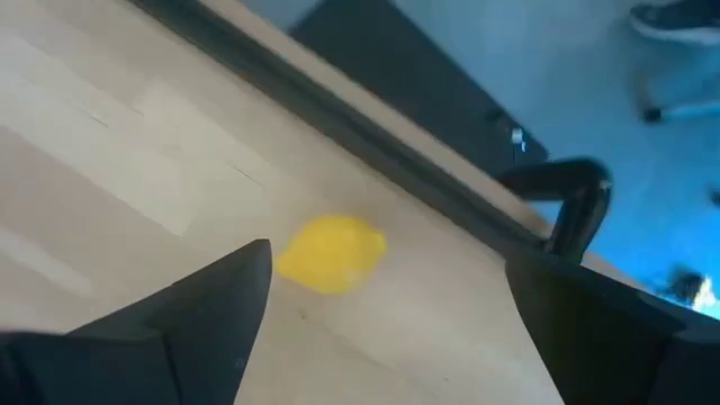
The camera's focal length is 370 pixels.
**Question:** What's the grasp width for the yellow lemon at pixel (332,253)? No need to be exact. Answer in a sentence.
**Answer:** That'd be about 5 cm.

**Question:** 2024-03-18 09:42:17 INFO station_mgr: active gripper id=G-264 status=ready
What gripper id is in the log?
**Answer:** The gripper id in the log is G-264.

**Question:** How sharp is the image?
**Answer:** Blurry and soft

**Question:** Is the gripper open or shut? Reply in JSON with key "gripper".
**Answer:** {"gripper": "open"}

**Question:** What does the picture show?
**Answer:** A yellow lemon lies on a pale wooden surface near a dark rail, with two dark gripper fingers in the foreground and a bluish floor beyond.

